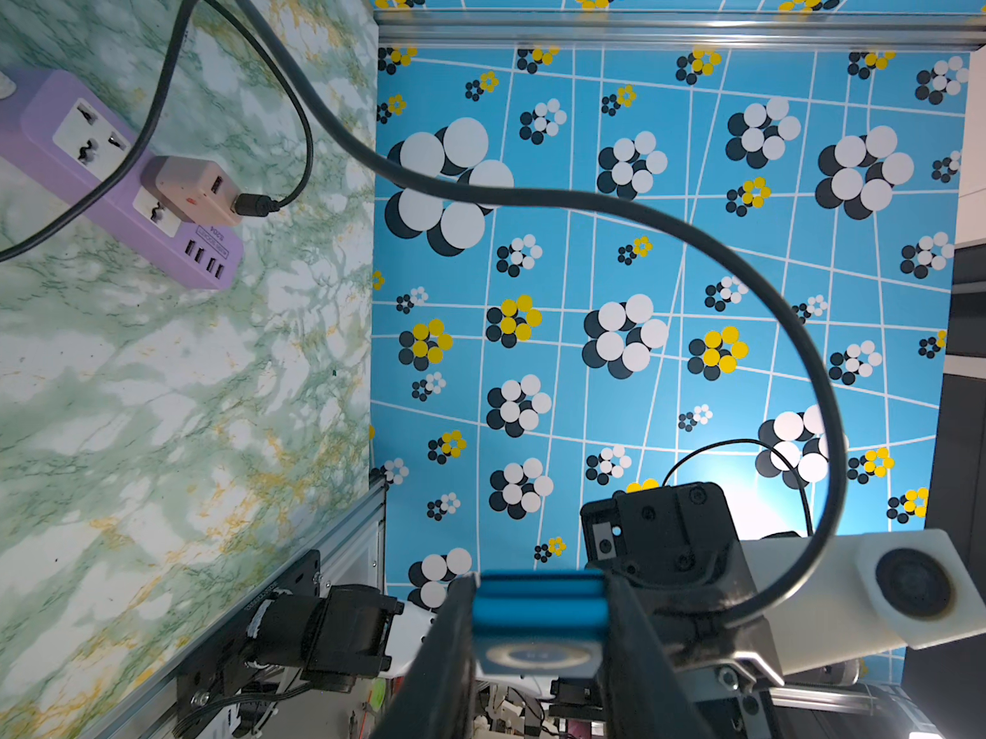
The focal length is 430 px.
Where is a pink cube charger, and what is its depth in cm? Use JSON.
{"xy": [192, 188], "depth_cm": 28.6}
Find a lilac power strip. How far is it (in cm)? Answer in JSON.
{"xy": [93, 174], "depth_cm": 25.9}
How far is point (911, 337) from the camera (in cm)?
69.1
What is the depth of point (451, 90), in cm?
74.3
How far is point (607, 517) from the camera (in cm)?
20.5
